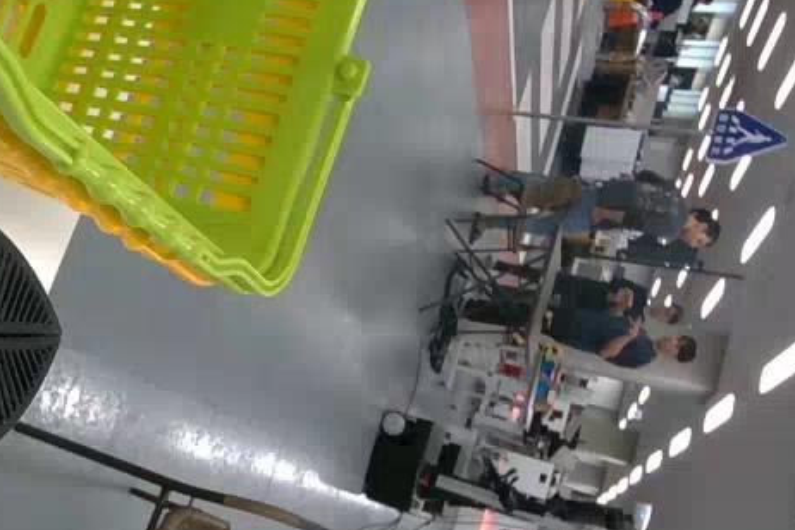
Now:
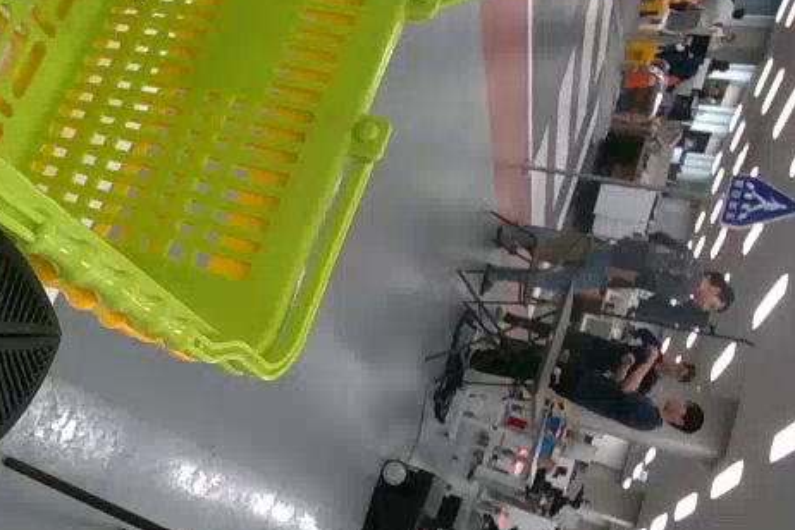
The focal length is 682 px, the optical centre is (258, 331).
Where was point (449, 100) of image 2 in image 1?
[431, 48]
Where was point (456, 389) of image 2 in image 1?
[451, 339]
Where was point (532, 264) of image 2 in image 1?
[520, 210]
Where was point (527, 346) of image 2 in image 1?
[518, 292]
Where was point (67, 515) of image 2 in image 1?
[79, 476]
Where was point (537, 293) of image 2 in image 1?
[527, 239]
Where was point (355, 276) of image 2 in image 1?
[345, 230]
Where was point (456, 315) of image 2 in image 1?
[447, 266]
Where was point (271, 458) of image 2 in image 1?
[272, 414]
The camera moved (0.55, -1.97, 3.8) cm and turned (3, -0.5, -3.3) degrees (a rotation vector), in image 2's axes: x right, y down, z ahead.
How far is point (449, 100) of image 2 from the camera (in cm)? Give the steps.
In image 1: (431, 48)
Lens distortion: small
With the camera's turn undone = (431, 48) rotated by (-3, 0.5, 3.3) degrees = (449, 99)
Disparity in y = 99 - 100 = -1 px, too small to triangulate
Depth by eye ≈ 362.1 cm
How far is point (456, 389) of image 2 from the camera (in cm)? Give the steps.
In image 1: (451, 339)
Lens distortion: small
With the camera's turn undone = (451, 339) rotated by (-3, 0.5, 3.3) degrees = (456, 386)
Disparity in y = 386 - 389 = -3 px, too small to triangulate
Depth by eye ≈ 540.8 cm
